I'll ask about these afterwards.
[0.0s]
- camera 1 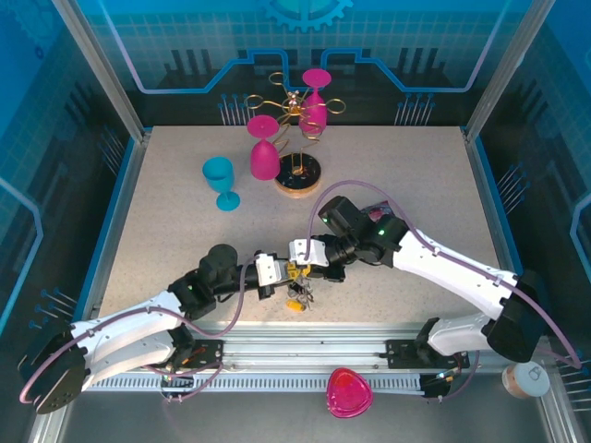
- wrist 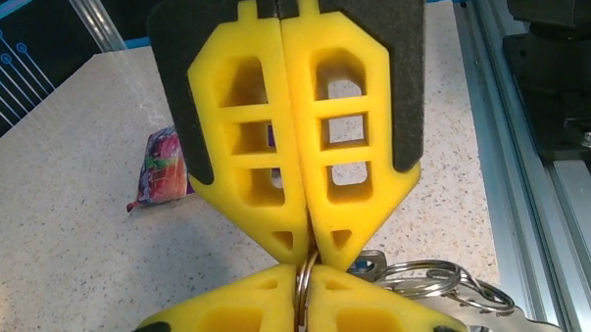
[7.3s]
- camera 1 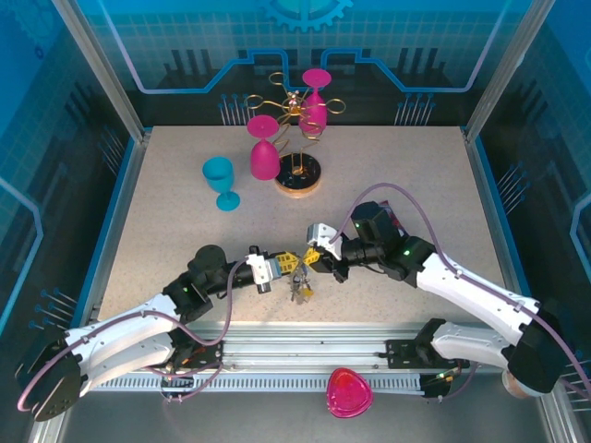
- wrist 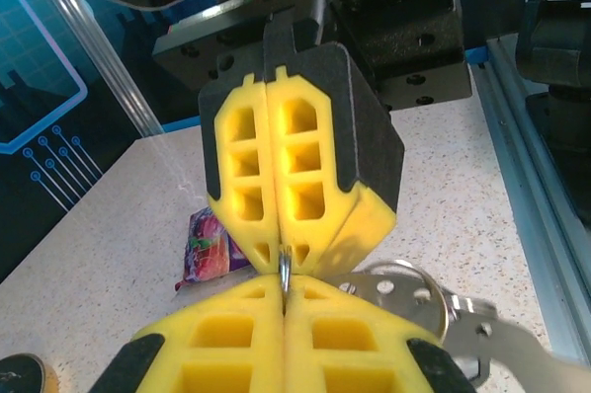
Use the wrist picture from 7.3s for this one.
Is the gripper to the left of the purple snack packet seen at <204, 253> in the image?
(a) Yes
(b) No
b
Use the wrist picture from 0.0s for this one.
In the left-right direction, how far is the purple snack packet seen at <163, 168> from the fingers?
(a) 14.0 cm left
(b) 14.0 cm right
a
